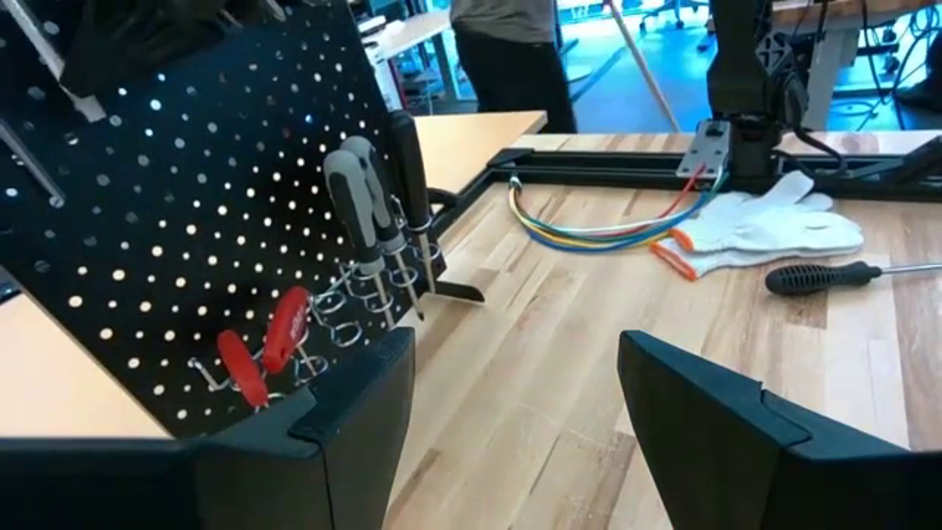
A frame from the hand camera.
Operator: Which half of the picture would contain the slim red tool handle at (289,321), left or right, after a flip that keeps the left and right edges where they are?
Robot: Left
Operator: If the picture loses rows of pixels from its top, does the black-handled screwdriver at (355,145) outlast the slim red tool handle?
Robot: No
Operator: Swiping the slim red tool handle toward the gripper: right or left, from the camera's view?
Robot: Right
